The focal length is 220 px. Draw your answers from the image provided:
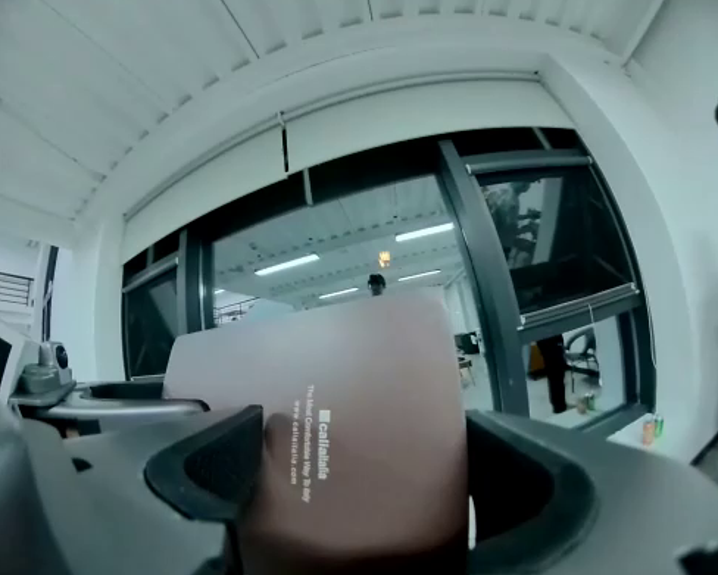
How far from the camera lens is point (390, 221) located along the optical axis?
3.365 meters

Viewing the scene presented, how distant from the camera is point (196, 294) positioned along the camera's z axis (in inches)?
46.91

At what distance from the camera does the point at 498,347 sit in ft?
2.672

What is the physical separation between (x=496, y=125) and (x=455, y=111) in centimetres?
22.0

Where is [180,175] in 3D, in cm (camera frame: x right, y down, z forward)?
(-125.3, -81.6, 123.2)

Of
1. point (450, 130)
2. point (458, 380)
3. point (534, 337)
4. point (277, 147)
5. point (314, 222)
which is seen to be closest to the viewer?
point (458, 380)

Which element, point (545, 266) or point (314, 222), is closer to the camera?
point (545, 266)

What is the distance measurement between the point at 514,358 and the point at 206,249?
73.05 inches

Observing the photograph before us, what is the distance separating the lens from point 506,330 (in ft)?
2.518

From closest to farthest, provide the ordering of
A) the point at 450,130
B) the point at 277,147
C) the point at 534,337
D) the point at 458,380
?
the point at 458,380, the point at 534,337, the point at 450,130, the point at 277,147

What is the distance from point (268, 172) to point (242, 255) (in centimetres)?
269.9

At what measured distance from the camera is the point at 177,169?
1228 mm

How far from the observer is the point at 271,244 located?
3318mm

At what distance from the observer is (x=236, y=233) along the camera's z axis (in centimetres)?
139.8

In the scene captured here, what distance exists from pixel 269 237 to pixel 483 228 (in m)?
2.929

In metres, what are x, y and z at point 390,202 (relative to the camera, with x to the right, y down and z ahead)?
(0.417, -1.134, 2.838)

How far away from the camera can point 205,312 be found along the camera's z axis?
1.228m

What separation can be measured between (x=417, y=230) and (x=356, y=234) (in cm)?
96.9

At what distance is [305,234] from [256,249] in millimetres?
835

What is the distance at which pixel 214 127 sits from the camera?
1062 millimetres

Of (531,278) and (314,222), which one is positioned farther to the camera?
(314,222)

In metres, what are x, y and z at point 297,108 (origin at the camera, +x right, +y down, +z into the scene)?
(-0.352, -1.060, 1.091)

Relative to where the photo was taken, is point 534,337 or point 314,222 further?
point 314,222
